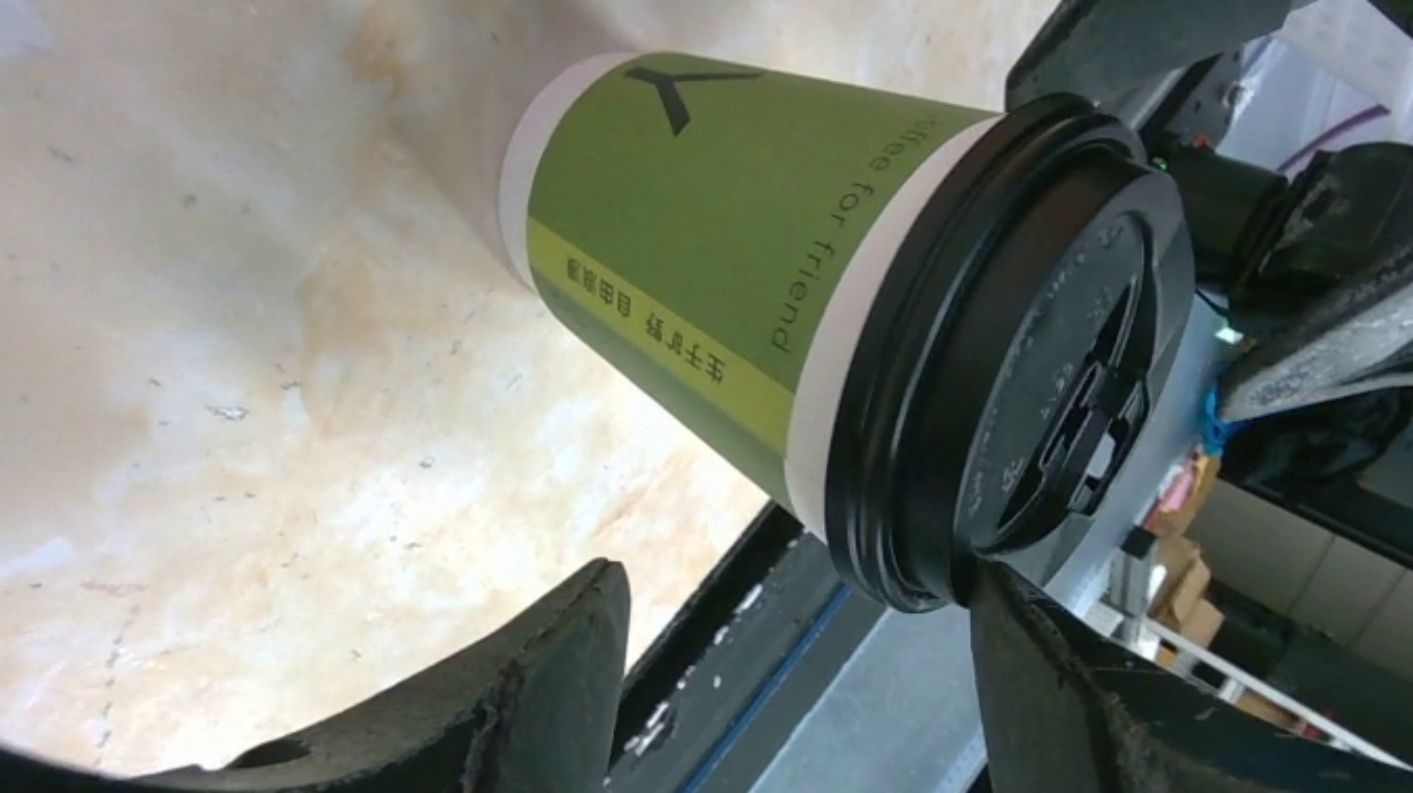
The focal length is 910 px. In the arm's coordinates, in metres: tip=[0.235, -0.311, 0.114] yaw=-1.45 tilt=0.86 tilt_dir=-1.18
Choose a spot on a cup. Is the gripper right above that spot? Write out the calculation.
Cup: pixel (731, 276)
Where the gripper would land: (458, 362)
Offset right in the image ≈ 0.007 m
Offset up in the image ≈ 0.046 m
Image right, in the arm's axes = (cos(yaw), sin(yaw)) = (cos(-1.45), sin(-1.45)) = (0.121, -0.993)
Image up, in the arm's axes = (-sin(yaw), cos(yaw)) = (0.993, 0.121)
Move = offset right × image right + offset up × image up = 0.007 × (0.121, -0.993) + 0.046 × (0.993, 0.121) = (0.047, -0.001) m
Goal = tip + move = (0.235, -0.311) + (0.047, -0.001) = (0.282, -0.312) m
Length of the move = √(0.047² + (-0.001)²) = 0.047 m
Lined up (within 0.02 m)? 0.047 ≥ 0.02, so no
